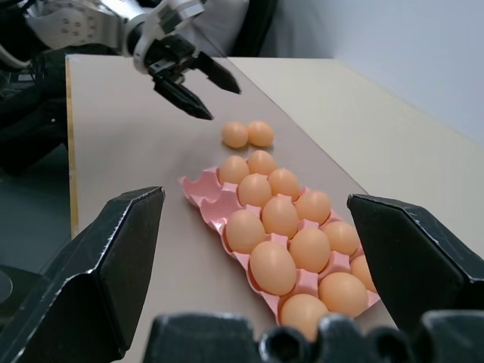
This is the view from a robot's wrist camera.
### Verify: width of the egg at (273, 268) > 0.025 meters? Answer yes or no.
Yes.

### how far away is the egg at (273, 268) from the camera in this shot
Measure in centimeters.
It's roughly 25.8 centimeters from the lens.

